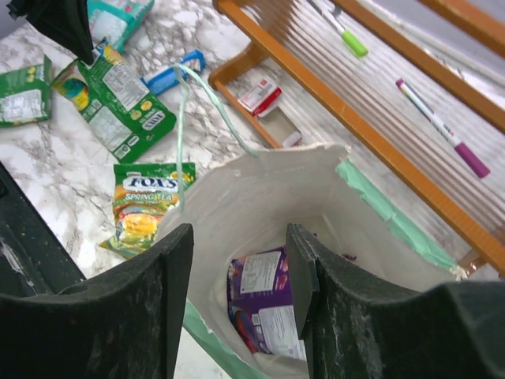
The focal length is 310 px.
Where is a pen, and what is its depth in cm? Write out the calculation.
Position in the image: (481, 170)
Edge pixels: (396, 81), (486, 175)
Apparent span = √((486 - 396)² + (175 - 81)²) = 130 px
True span ≈ 13.9 cm
Depth = focal length × true span / apparent span = 310 × 13.9 / 130 = 33.1 cm
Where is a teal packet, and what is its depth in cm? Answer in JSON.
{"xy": [114, 19], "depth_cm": 61.3}
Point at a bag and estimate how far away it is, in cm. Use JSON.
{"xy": [241, 207], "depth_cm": 30.2}
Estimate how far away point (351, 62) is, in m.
0.39
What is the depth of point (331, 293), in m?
0.07
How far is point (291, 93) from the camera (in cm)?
55.9
